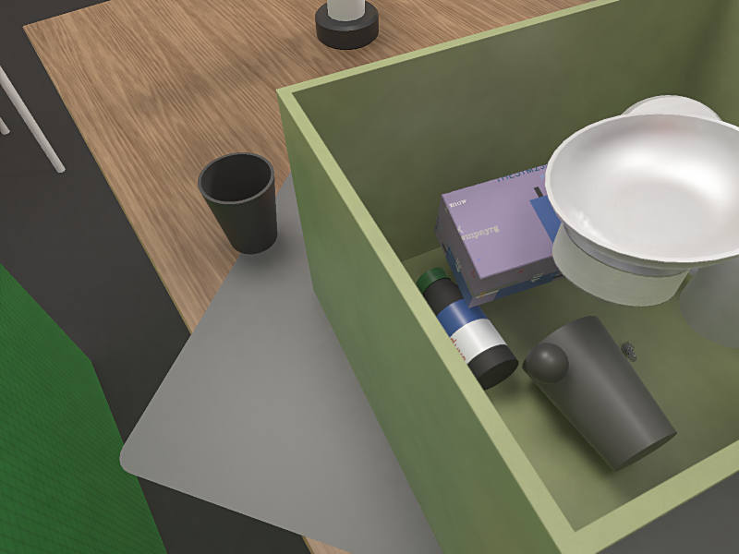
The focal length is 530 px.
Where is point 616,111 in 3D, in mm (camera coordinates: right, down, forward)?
(233, -156, 498)

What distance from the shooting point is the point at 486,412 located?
204mm

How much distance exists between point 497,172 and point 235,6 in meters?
0.618

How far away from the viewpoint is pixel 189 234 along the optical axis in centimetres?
56.3

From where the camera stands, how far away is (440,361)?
222 mm

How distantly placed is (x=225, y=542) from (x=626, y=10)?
120.4cm

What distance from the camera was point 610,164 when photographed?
0.370m

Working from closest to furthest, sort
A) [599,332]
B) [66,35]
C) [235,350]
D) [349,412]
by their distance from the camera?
1. [599,332]
2. [349,412]
3. [235,350]
4. [66,35]

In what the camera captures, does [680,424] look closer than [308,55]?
Yes

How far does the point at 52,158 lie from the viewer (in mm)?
1868

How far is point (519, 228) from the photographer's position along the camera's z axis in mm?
405

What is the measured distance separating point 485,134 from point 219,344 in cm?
29.8

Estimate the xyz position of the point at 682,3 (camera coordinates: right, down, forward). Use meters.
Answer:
(0.254, -0.223, 0.429)

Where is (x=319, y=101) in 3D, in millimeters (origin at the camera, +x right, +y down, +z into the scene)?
(-33, -117, 350)

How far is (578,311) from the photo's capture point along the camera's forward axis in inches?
19.20

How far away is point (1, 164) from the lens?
6.413 ft

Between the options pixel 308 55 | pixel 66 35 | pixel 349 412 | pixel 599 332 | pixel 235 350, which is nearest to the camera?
pixel 599 332

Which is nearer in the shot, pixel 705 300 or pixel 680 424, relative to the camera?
pixel 680 424

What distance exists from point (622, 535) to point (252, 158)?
0.440 metres

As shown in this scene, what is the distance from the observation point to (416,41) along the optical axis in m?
0.789

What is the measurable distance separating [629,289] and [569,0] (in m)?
0.709

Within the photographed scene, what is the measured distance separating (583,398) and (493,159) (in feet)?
0.716
